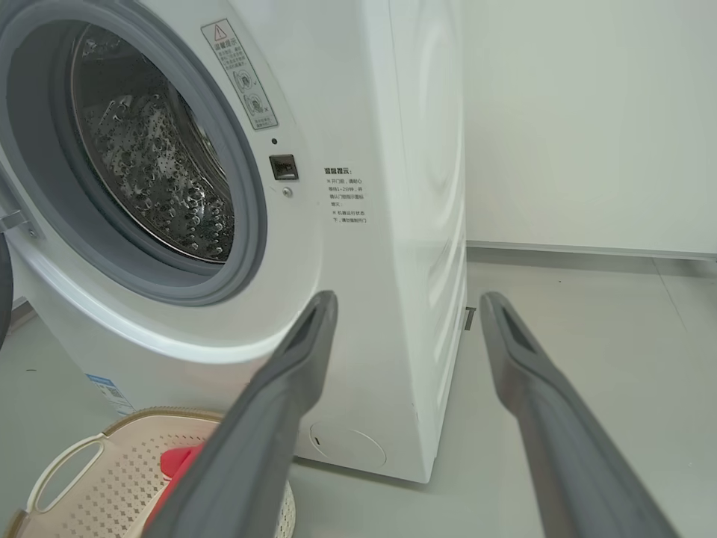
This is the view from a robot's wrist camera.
Figure out whether point 137,159 or point 694,82 is nearer the camera. Tell me briefly.
Should be point 137,159.
Estimate the true distance between point 371,208 and point 379,45. (in mm) Tell me briefly.
Looks like 111 mm.
How far back from the lens is point 701,349? (in mm) Tell me briefly.
634 mm from the camera.
Let me know the depth of point 379,45. (in mm) Tell me briefly.
Around 254 mm.
Give me the direct distance from point 137,159 to point 701,349. (in mm) Answer in a sentence.
I get 1035 mm.
Tell me which of point 234,341 and point 543,190 sits nearer to the lens. Answer in a sentence.
Point 234,341 is nearer.
Give me the range from the camera to point 371,208. (in mm) Tell me briefly.
Close to 297 mm.
Calculate the distance from point 543,190 to point 694,82. (in mm) Tell me briefly.
About 333 mm apart.
